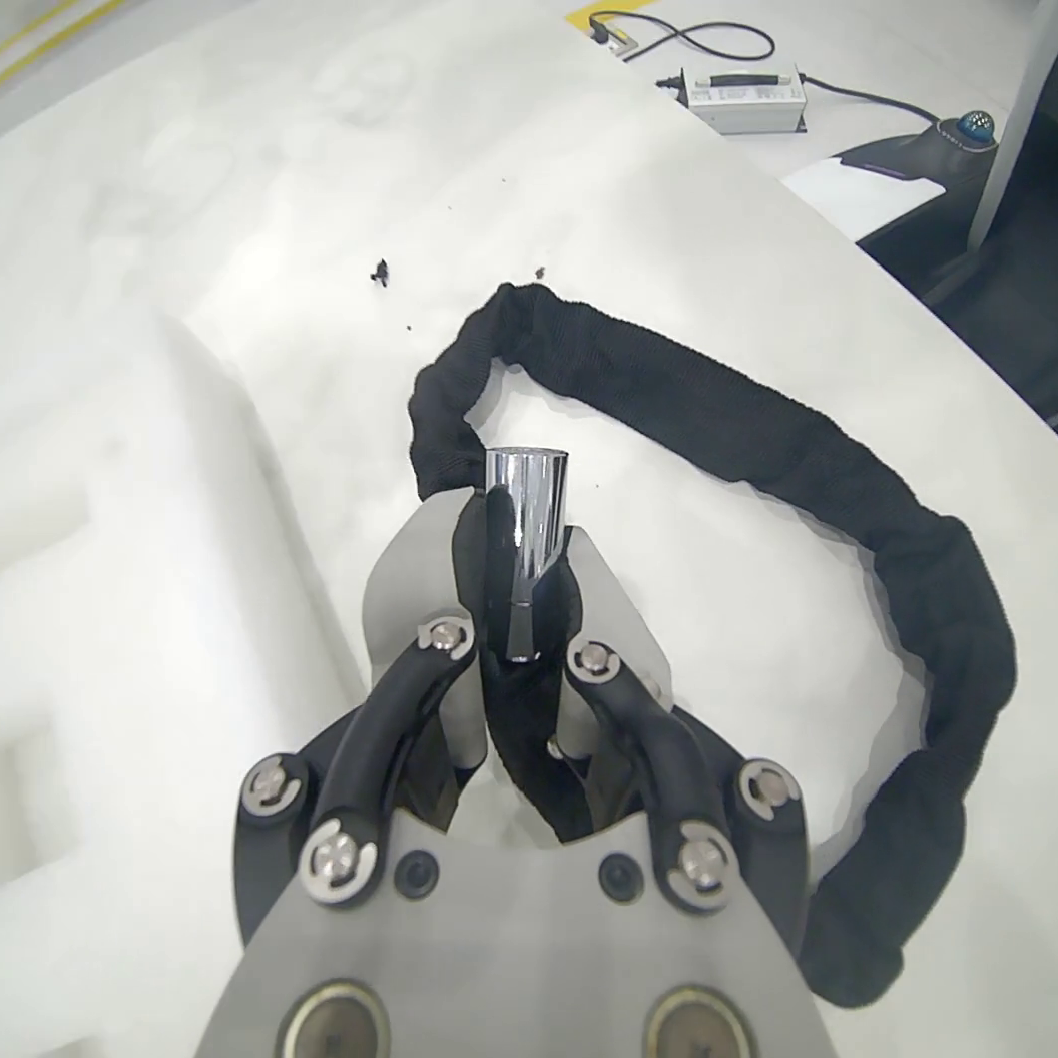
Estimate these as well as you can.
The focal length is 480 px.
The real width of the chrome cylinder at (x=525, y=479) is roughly 0.7 inches.
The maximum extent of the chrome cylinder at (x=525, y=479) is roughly 1.9 inches.
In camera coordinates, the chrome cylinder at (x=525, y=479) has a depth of 4.4 inches.
